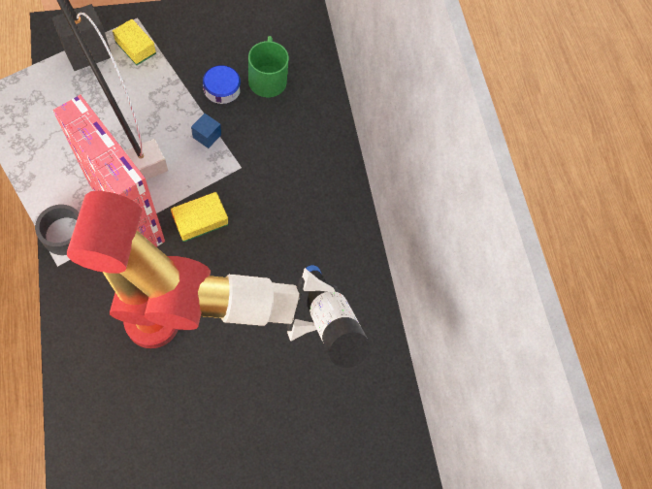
[request] Work out how far the mug seen at (268, 62) is from the camera's viewpoint. Answer in m. Number only.
[reply] 1.54
[request] Please tell me the depth of the box seen at (107, 162) as seen from the camera. Answer in m. Number only.
[reply] 1.11
[request] The sponge seen at (134, 42) or the spot at (51, 244), farther from camera?
[reply] sponge seen at (134, 42)
